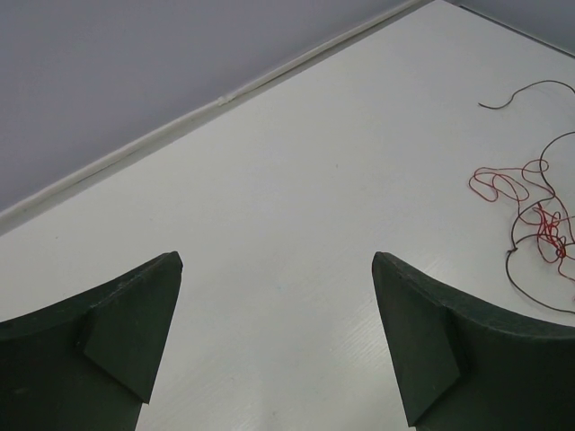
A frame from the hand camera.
Can you estimate how far the point at (342, 329) is from the point at (170, 112)? Answer in inches. Tell me briefly. About 16.2 inches.
what is distance of the point at (526, 64) to the camera
Answer in inches. Tell me briefly. 22.8 inches from the camera.
depth check: the point at (287, 89) vs the point at (454, 296), which is farther
Answer in a sentence. The more distant is the point at (287, 89).
Need the farther of the point at (330, 269) and the point at (170, 112) from the camera. Answer in a sentence. I'd go with the point at (170, 112).
Along the viewing direction, how far away is the point at (534, 155)? Answer in inches. Answer in a sentence. The depth is 18.6 inches.
